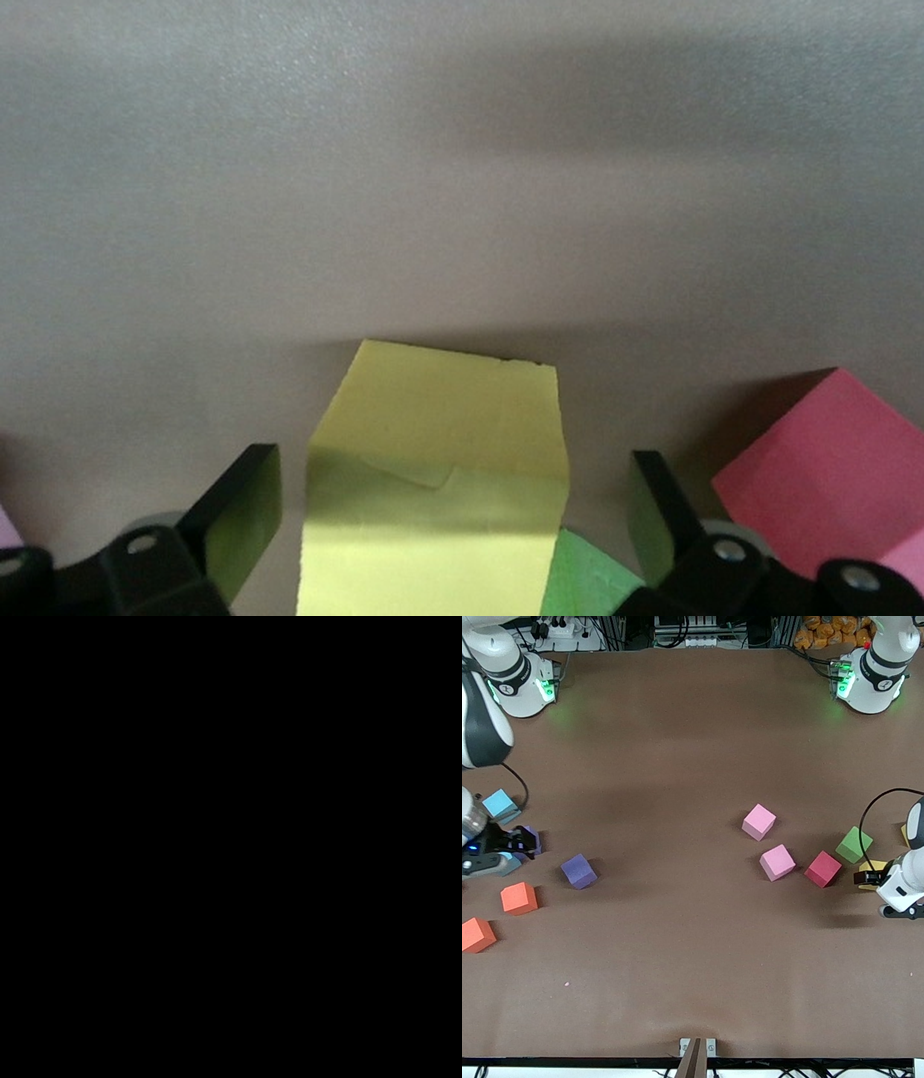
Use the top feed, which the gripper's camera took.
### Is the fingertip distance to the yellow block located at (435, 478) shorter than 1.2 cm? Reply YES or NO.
NO

